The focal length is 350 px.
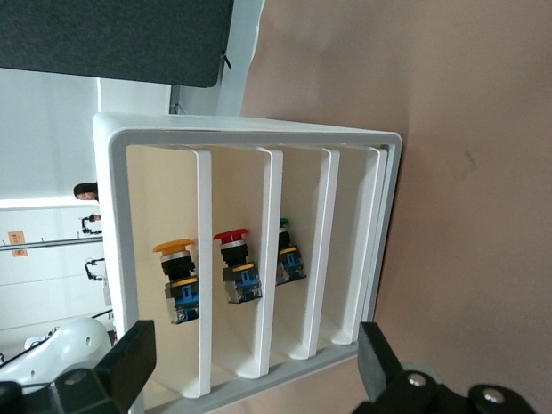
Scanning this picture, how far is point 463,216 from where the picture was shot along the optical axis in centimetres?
32.3

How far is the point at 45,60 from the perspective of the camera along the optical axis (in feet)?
7.267

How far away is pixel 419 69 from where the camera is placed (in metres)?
0.356

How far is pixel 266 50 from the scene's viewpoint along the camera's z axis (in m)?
0.627

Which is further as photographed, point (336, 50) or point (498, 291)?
point (336, 50)

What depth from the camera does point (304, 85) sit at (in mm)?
536

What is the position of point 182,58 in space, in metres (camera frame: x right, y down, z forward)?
(-0.722, -1.153, 2.679)

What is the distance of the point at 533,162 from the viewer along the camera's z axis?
0.269 meters

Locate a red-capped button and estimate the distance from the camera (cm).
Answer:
(233, 270), 36.1 cm

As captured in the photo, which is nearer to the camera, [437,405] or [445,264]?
[437,405]

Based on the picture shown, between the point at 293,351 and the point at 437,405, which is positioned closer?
the point at 437,405

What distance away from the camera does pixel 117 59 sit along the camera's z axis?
95.73 inches

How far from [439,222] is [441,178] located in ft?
0.145

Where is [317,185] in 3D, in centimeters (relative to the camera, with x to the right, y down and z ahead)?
(4.4, -2.3, 37.1)

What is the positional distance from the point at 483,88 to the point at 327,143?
143 mm

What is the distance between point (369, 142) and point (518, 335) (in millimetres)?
216

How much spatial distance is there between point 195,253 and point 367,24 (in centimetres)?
33.6

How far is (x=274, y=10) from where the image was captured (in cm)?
59.8
